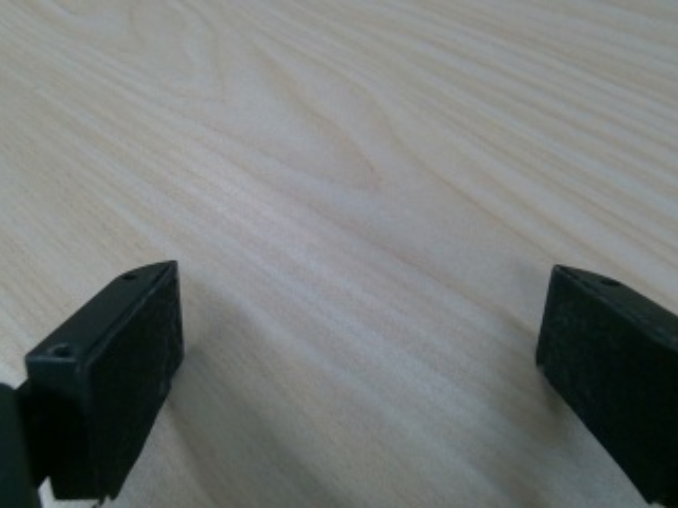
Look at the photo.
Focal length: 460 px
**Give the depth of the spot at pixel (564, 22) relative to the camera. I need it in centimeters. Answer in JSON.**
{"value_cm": 16.4}

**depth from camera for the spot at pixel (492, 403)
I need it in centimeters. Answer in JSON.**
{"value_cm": 10.0}

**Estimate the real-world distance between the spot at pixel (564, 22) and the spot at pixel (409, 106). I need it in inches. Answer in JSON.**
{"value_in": 2.8}

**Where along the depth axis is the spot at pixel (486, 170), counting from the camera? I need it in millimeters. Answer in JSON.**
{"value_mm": 131}

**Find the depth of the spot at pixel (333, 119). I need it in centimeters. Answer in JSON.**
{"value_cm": 13.8}

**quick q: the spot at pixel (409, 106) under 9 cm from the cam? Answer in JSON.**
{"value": false}

